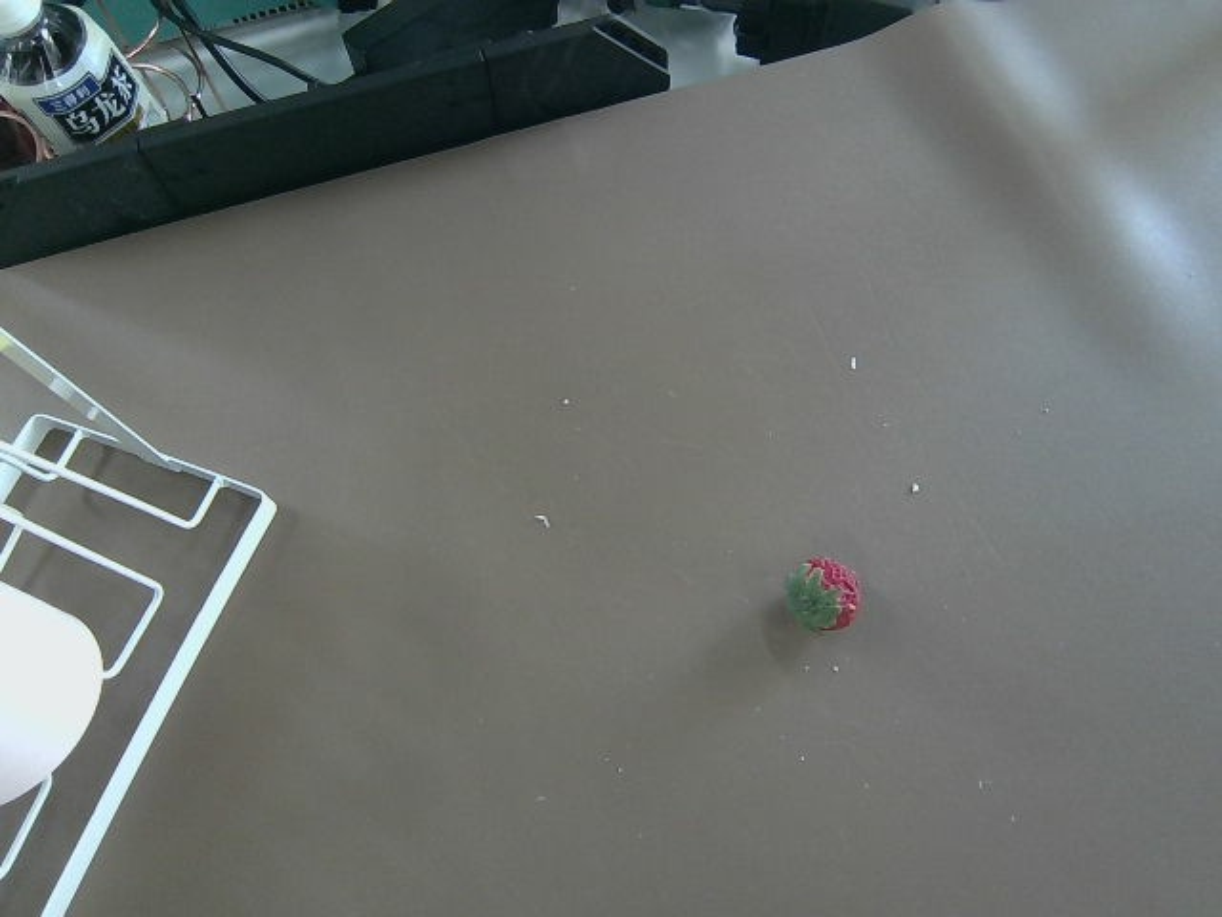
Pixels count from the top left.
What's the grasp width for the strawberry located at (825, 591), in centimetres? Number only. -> 2.9
